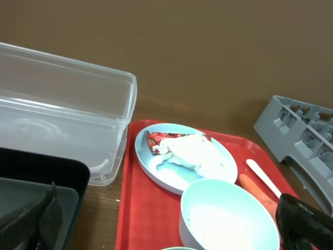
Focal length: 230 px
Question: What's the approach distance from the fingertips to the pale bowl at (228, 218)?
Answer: 5.5 inches

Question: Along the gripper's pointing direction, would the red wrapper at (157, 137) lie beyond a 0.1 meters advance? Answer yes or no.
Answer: yes

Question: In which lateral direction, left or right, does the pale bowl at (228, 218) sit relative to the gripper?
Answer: right

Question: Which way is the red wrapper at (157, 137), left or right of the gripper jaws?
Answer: left

